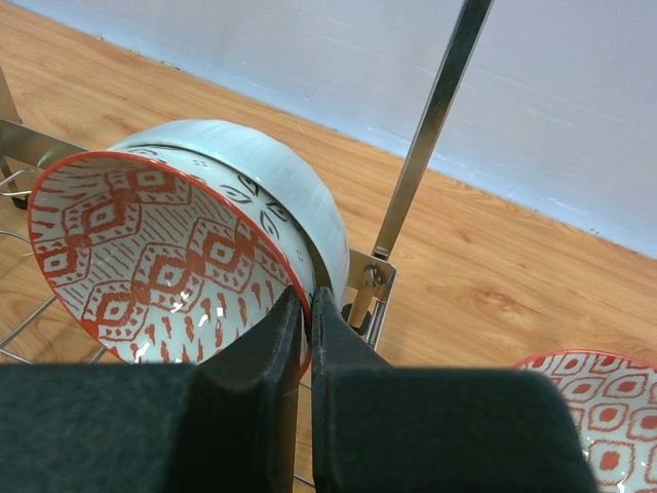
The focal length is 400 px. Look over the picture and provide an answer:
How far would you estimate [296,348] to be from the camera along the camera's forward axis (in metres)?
0.10

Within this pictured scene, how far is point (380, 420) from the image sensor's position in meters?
0.03

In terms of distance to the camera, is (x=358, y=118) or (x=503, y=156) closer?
(x=503, y=156)

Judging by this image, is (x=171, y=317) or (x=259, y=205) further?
(x=171, y=317)

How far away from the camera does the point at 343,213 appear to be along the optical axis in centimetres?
36.2

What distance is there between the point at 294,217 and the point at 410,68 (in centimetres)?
34.2

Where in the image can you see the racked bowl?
(175, 257)

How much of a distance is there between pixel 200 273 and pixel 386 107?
33.6 centimetres

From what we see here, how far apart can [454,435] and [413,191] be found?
0.17 metres

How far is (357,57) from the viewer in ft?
1.40

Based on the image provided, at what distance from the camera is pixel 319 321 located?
0.11 meters

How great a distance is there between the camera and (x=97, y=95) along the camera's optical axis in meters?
0.42

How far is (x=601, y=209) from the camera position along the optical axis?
426mm

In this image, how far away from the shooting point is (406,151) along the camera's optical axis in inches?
18.39

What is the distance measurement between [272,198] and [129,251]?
84 mm

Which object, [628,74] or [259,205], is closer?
[259,205]

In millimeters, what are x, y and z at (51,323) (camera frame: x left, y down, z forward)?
(166, 48, 239)

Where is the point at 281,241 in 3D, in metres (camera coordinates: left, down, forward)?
(0.014, -0.001, 0.127)
